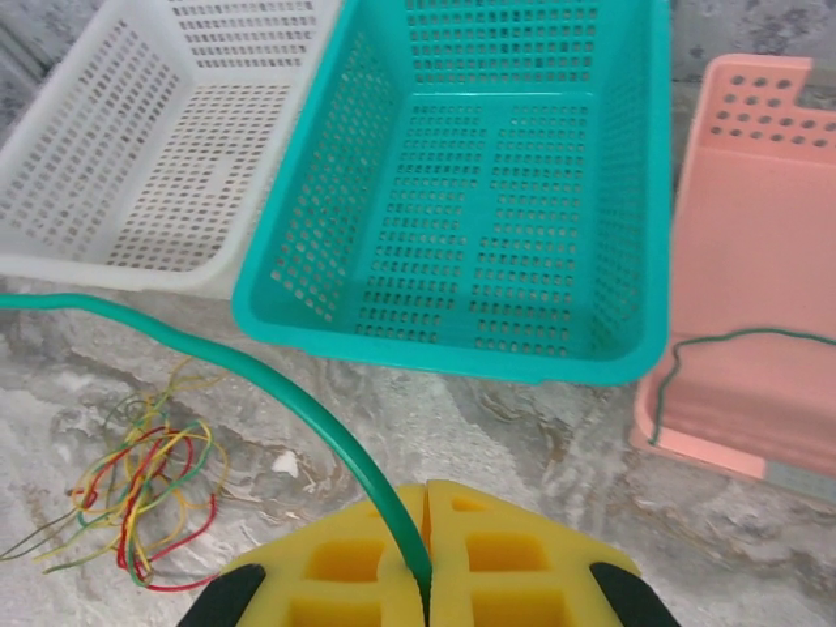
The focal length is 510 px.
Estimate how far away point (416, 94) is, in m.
0.514
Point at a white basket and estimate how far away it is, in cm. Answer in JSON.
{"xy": [140, 160], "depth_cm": 54.0}
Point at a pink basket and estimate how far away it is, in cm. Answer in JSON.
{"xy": [750, 401], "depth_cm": 34.0}
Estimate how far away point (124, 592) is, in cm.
36.6
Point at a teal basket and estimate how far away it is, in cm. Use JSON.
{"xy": [465, 221], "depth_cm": 44.3}
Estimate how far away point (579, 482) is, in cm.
34.2
